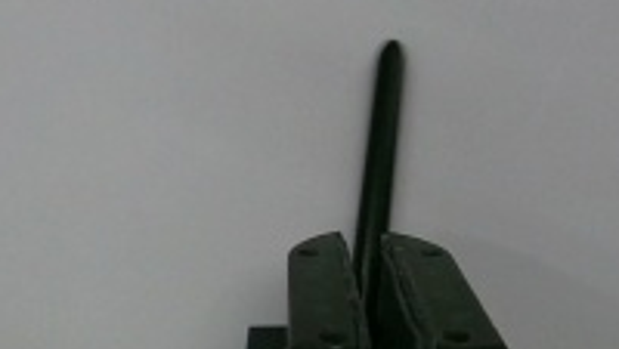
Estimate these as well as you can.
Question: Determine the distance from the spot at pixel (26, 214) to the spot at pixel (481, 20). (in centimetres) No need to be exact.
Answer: The vector from the spot at pixel (26, 214) to the spot at pixel (481, 20) has a length of 10 centimetres.

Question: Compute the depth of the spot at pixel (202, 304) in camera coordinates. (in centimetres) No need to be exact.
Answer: The distance from the camera to the spot at pixel (202, 304) is 11 centimetres.

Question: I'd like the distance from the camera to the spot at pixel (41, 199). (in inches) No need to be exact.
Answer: The distance between the lens and the spot at pixel (41, 199) is 5 inches.

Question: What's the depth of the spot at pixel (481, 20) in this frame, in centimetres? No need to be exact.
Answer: Seen from the camera, the spot at pixel (481, 20) lies at a depth of 14 centimetres.

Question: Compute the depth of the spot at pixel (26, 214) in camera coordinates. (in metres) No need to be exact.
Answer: The spot at pixel (26, 214) has a depth from the camera of 0.12 metres.

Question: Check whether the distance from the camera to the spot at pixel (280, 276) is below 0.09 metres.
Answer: No

